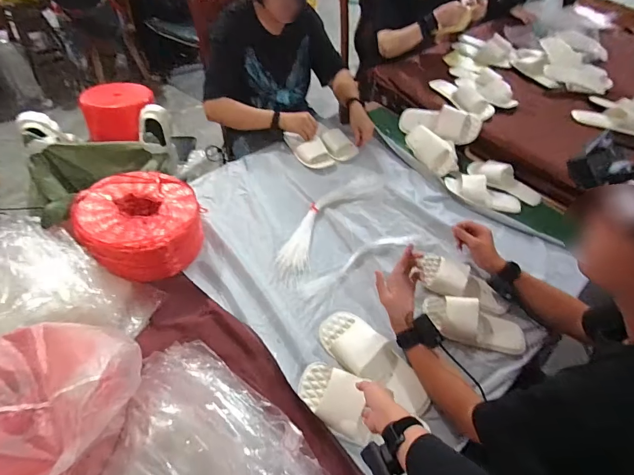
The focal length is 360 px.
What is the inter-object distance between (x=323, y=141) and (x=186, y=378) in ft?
2.614

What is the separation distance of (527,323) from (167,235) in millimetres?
848

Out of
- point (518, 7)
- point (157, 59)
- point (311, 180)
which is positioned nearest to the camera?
point (311, 180)

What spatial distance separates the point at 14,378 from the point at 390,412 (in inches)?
23.54

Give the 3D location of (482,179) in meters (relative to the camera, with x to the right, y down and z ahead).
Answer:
(0.472, -0.167, 1.039)

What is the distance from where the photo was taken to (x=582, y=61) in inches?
51.18

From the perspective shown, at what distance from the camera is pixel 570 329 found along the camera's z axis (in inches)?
32.00

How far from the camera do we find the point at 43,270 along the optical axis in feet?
2.526

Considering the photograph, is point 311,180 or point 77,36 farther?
point 77,36

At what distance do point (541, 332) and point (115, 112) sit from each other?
1.439 metres

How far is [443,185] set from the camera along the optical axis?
108.3 cm

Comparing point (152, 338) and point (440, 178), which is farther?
point (440, 178)

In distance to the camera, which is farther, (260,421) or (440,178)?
(440,178)

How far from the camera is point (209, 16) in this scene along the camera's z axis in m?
1.157

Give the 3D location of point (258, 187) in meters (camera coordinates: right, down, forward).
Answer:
(-0.168, -0.142, 1.045)

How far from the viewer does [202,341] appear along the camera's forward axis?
0.742 meters

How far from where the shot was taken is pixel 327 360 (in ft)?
2.509

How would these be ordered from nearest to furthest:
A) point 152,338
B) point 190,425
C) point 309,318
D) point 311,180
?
point 190,425 < point 152,338 < point 309,318 < point 311,180

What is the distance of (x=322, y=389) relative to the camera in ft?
2.391

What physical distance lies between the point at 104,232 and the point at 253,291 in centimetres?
35.7

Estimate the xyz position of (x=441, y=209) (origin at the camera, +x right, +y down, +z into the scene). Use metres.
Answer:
(0.359, -0.080, 1.051)

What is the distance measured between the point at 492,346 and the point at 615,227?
0.436 metres

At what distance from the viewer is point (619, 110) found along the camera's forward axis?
1146 millimetres
